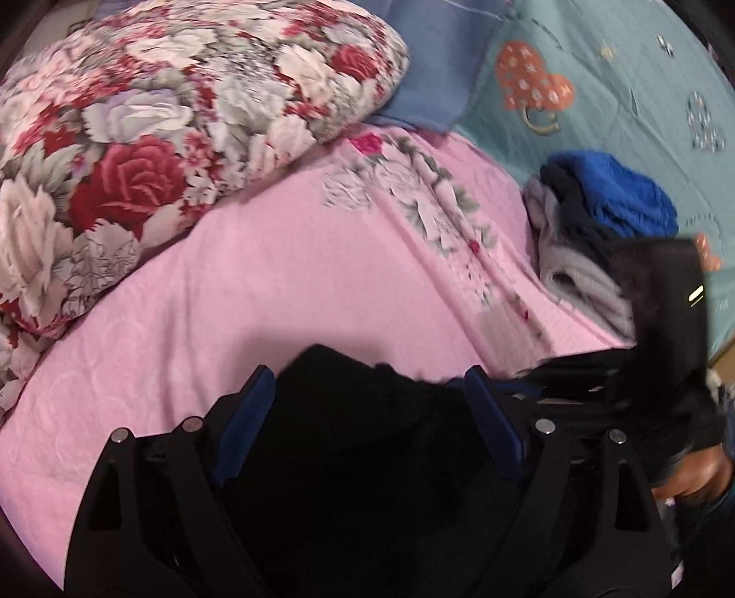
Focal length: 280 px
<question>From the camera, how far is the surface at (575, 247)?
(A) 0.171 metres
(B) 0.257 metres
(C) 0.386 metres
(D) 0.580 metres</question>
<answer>(B) 0.257 metres</answer>
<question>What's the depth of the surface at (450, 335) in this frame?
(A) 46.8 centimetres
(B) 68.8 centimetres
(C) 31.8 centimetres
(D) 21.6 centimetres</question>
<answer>(D) 21.6 centimetres</answer>
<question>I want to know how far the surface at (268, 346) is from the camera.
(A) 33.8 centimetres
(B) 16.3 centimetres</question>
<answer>(B) 16.3 centimetres</answer>
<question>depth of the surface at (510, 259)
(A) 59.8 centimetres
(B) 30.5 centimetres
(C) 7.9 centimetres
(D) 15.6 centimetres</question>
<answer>(B) 30.5 centimetres</answer>
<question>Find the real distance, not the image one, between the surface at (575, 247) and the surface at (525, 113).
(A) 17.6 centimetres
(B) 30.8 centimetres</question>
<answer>(B) 30.8 centimetres</answer>
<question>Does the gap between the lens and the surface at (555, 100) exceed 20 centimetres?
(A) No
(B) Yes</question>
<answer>(B) Yes</answer>
